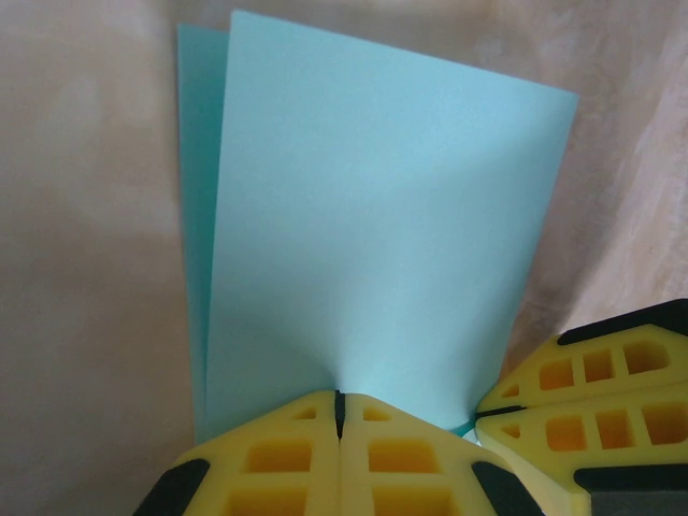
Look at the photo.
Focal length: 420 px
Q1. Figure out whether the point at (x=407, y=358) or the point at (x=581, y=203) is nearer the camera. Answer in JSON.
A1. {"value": "point at (x=407, y=358)"}

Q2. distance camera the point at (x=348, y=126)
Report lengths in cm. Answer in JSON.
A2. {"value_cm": 7.8}

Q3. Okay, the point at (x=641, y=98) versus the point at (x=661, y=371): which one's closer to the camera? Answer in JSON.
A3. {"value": "point at (x=661, y=371)"}

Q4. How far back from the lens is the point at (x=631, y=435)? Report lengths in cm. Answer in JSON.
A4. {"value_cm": 10.2}

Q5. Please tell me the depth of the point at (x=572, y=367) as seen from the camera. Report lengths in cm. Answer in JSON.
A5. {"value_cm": 12.5}

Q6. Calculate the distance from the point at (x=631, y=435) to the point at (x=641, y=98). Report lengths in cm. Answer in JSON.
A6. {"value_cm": 12.7}

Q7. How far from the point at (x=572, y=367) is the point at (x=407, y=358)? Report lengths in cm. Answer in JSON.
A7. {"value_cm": 5.5}

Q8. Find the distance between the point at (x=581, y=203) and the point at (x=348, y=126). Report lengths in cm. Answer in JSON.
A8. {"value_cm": 11.1}

